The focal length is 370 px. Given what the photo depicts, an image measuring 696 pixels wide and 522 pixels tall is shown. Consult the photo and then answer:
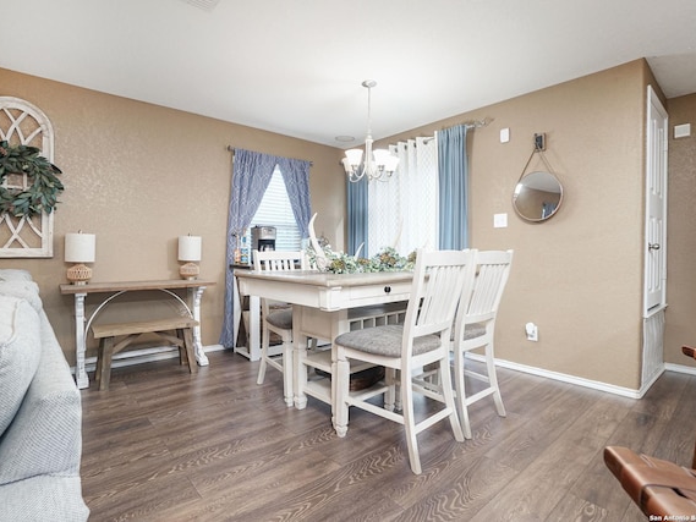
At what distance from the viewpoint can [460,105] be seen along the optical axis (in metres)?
3.50

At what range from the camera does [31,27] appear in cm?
241

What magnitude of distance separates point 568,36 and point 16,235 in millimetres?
4233

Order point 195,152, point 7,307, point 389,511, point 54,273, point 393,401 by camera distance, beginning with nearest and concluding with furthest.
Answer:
point 7,307 → point 389,511 → point 393,401 → point 54,273 → point 195,152

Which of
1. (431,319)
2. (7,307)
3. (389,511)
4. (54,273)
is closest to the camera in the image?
(7,307)

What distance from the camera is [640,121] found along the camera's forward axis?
2568mm

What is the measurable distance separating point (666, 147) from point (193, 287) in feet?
14.2

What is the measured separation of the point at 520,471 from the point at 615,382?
1.49m

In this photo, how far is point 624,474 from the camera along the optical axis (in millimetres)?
692

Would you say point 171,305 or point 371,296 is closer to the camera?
point 371,296

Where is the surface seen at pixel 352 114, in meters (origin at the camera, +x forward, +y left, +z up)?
(3.81, -0.06, 1.50)

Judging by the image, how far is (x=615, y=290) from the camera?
2.68 meters

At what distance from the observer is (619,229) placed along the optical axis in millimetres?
2653

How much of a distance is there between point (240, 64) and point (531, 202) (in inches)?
102

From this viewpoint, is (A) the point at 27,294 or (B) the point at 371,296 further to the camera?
(B) the point at 371,296

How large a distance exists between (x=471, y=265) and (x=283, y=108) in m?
2.61

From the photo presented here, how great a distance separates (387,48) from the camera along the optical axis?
2.55 meters

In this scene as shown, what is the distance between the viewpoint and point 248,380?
118 inches

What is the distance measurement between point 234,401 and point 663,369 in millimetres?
3554

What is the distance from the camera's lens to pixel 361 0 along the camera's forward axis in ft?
6.83

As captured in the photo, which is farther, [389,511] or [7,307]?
[389,511]

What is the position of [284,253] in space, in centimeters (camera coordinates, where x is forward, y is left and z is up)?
(315, 53, 6)

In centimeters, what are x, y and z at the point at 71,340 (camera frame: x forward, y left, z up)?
(325, 233, -67)
